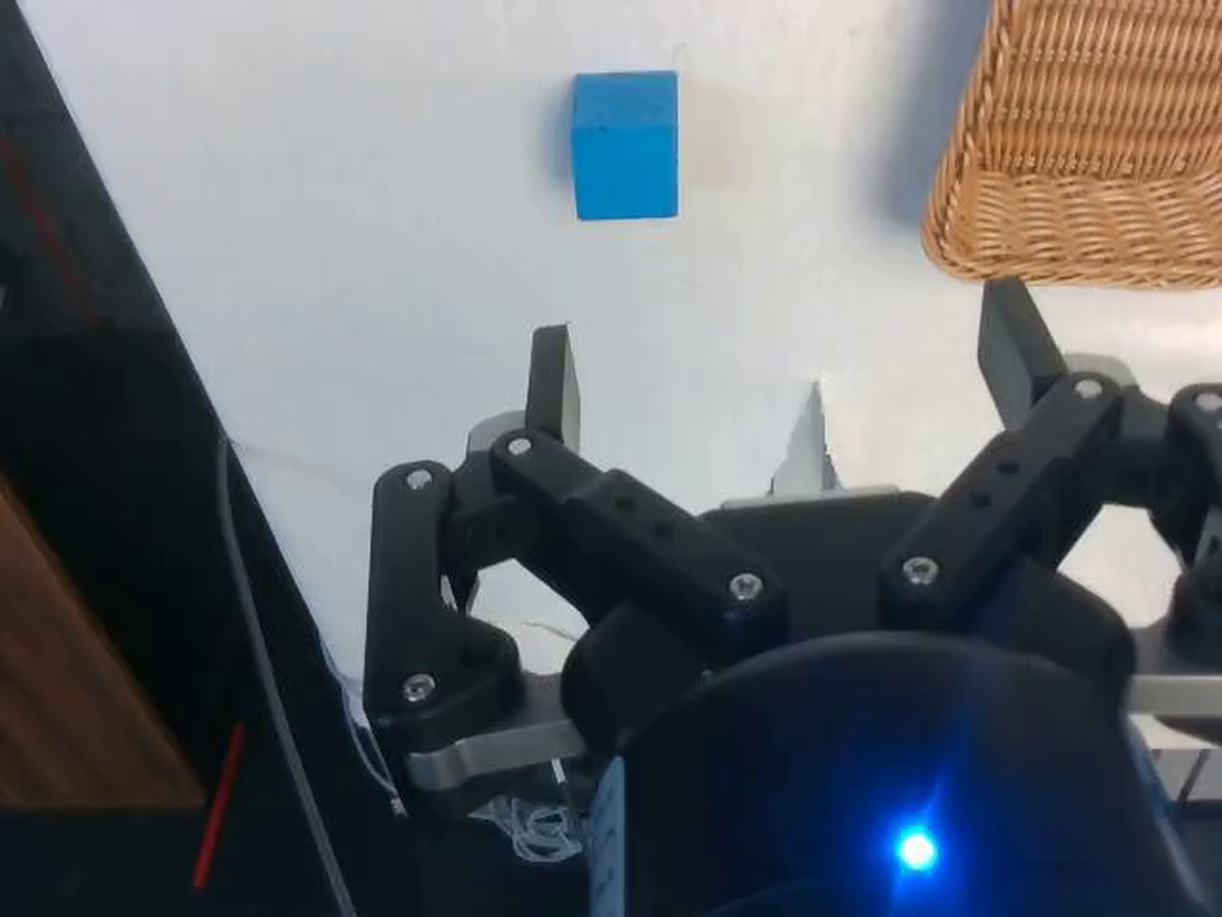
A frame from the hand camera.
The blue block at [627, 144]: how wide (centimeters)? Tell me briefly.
Width-wise, the blue block at [627, 144] comes in at 5.0cm.

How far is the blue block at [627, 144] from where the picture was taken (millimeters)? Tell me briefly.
The distance from the camera to the blue block at [627, 144] is 528mm.

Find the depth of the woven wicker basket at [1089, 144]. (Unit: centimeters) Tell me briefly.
Measured from the camera, the woven wicker basket at [1089, 144] is 56.8cm away.

